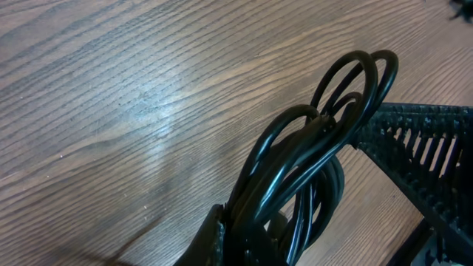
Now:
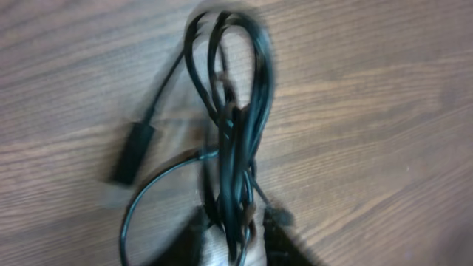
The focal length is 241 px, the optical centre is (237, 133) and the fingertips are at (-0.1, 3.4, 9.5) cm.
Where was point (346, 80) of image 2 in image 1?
[264, 57]
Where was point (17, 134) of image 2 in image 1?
out of view
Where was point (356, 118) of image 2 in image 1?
[284, 89]
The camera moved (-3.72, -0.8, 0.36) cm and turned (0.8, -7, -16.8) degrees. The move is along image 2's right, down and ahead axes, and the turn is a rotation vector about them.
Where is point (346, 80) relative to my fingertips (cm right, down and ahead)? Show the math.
Match in image 1: (264, 57)
Lens distortion: small
With the camera's turn undone = (264, 57) rotated by (-0.8, 7, 16.8) degrees = (315, 74)
Parallax in x = 315 - 346 = -31 px
Pixels from centre = 315 - 237 = 78 px
Depth = (focal length * move right - pixels from centre * move ahead) / parallax = (241 * (-3.72) - 78 * 0.36) / (-31) = (-896.52 - 28.08) / (-31) = -924.6 / (-31) = 29.8 cm
Right of the camera = (x - centre x) * depth / focal length = (346 - 237) * 29.8 / 241 = 13.5 cm
Down from the camera = (y - centre y) * depth / focal length = (80 - 133) * 29.8 / 241 = -6.6 cm
Offset = (right, down, depth) - fingertips = (13.5, -6.6, 29.8) - (-0.1, 3.4, 9.5) = (13.6, -10.0, 20.3) cm
Between the fingers? no
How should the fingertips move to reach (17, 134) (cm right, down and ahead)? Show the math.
Match in image 1: out of view, so can't triangulate
Estimated depth ~ 19.9 cm
Right of the camera ~ -18.4 cm
Down from the camera ~ 0.1 cm
Offset = (right, down, depth) - fingertips = (-18.4, 0.1, 19.9) - (-0.1, 3.4, 9.5) = (-18.3, -3.3, 10.4) cm
Between the fingers? no
